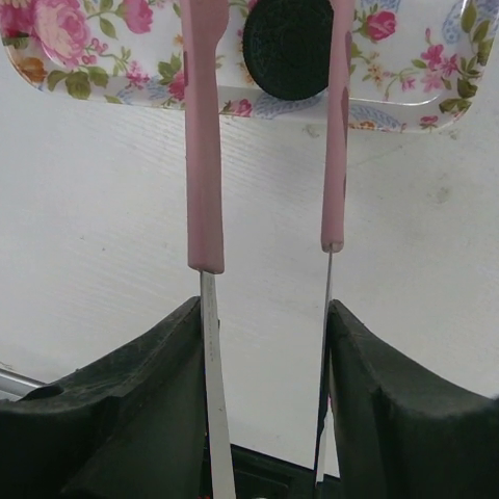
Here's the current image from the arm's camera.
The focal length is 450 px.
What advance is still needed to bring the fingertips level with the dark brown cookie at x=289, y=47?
Roughly 111mm.
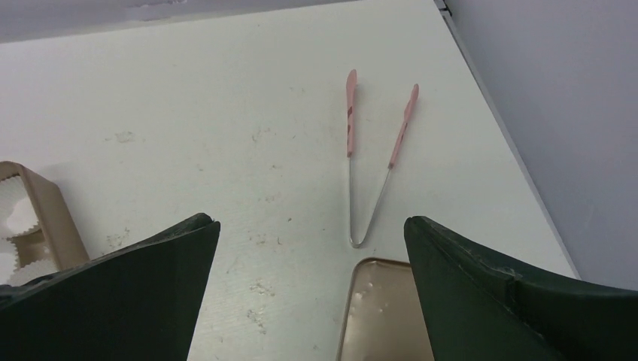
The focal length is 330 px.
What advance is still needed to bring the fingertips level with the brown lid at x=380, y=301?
Roughly 45mm.
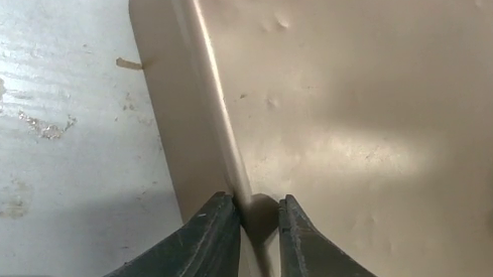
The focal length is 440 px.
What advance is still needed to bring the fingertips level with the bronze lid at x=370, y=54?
Roughly 53mm.
